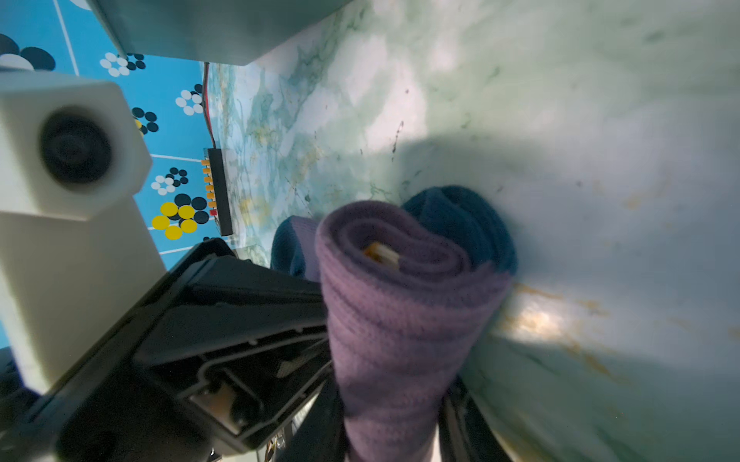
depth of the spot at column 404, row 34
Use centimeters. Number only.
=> 9
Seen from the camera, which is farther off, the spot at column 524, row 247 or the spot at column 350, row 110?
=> spot at column 350, row 110
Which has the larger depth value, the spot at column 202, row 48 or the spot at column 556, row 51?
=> spot at column 202, row 48
